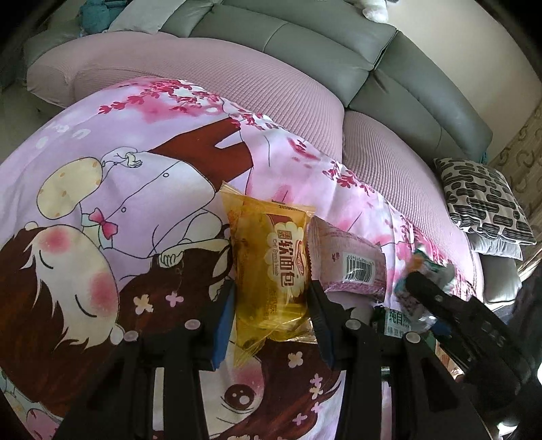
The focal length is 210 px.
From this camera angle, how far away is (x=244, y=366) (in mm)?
114

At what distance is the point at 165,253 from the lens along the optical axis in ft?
0.408

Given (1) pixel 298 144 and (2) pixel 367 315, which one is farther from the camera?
(1) pixel 298 144

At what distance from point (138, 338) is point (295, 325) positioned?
0.268 feet

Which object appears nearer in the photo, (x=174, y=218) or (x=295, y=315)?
(x=295, y=315)

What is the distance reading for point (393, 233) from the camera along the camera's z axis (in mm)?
257

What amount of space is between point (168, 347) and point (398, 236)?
30.3cm

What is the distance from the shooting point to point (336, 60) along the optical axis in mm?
578

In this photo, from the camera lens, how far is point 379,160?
0.402m

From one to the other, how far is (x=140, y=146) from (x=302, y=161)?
0.184 m

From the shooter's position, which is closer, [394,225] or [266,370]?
[266,370]

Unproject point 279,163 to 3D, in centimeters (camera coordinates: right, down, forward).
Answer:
(1.0, -7.6, 21.9)

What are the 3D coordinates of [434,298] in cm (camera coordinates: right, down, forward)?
(12.1, 4.8, 11.3)

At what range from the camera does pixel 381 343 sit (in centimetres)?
6.6

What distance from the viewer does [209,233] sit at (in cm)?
14.4

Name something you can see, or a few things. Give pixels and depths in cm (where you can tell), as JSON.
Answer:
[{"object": "yellow soft-bread packet", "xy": [271, 264], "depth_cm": 10.8}, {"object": "pink cartoon cloth", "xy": [118, 220], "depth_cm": 11.5}, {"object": "pink wrapped snack", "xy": [349, 260], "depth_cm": 14.9}, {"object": "black-and-white cushion", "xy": [484, 200]}]

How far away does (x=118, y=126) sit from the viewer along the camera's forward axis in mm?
150

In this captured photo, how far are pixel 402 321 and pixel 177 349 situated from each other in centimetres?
19.3
